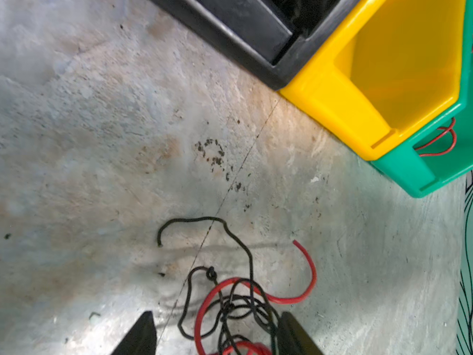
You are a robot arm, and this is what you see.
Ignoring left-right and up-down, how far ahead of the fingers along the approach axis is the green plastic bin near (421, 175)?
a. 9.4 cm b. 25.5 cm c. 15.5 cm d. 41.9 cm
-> c
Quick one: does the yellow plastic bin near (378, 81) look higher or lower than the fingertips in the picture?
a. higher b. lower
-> a
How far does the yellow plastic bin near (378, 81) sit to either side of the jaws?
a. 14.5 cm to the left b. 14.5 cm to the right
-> b
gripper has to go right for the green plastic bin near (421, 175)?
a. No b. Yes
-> b
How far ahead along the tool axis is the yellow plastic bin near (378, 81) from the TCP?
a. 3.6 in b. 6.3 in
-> b
